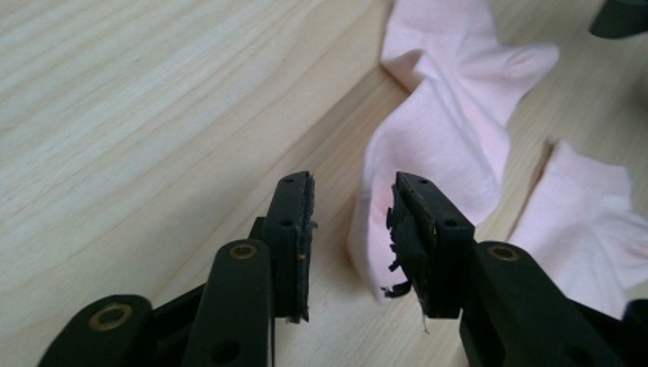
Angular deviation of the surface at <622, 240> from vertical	88°
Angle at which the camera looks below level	67°
